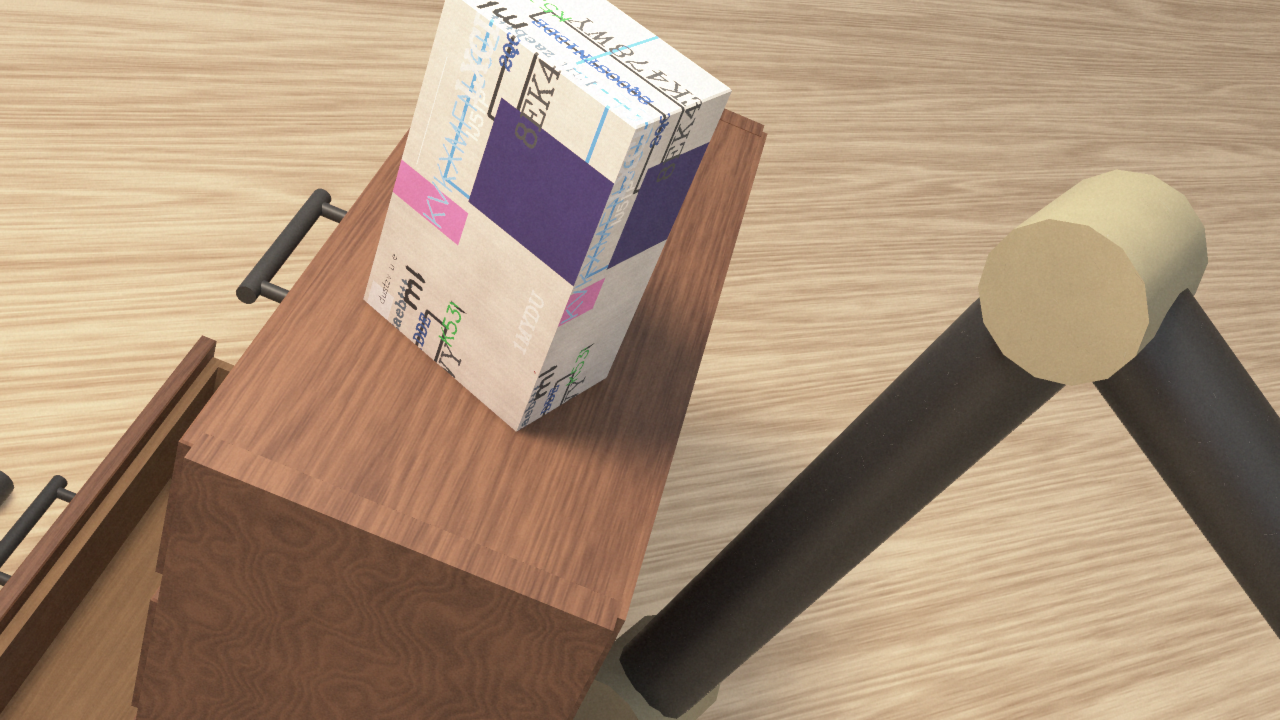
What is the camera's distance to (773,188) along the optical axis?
67.81 inches

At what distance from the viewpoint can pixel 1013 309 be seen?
59.3 centimetres

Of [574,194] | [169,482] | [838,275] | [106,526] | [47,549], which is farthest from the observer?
[838,275]

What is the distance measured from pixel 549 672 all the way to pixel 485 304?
0.511 ft

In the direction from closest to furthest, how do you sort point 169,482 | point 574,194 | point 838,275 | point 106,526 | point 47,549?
point 574,194 → point 47,549 → point 106,526 → point 169,482 → point 838,275

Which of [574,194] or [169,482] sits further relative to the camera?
[169,482]

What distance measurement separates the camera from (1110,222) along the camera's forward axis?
1.864ft

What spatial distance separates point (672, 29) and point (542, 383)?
1.429 metres

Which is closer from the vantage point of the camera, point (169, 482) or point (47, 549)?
point (47, 549)

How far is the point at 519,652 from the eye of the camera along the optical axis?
0.569m

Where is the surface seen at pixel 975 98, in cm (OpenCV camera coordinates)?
(50.7, -39.5, 211.7)

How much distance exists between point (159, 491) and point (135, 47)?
64.4cm

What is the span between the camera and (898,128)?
1.957m

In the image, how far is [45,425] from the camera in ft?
3.572

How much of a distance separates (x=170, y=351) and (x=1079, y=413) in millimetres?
979

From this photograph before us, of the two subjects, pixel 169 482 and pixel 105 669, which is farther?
pixel 169 482

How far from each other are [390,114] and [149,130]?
0.889ft

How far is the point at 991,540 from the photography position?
4.486 feet

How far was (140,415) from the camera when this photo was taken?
39.02 inches

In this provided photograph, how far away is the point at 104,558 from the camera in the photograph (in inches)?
38.49

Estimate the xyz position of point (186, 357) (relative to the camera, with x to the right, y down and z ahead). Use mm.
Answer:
(-339, -2, 1047)

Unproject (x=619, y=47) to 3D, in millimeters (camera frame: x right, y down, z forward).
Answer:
(-8, -124, 554)

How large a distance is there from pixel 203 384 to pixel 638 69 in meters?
0.619
